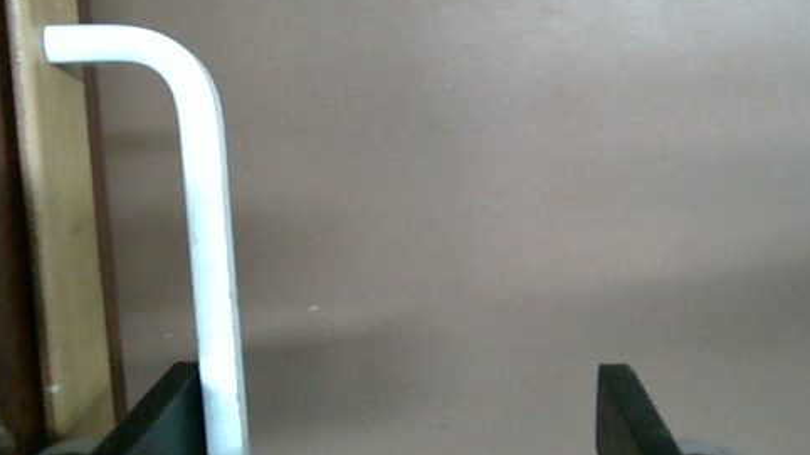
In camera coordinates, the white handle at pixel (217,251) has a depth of 13 cm.
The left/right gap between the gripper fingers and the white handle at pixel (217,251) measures 4 cm left.
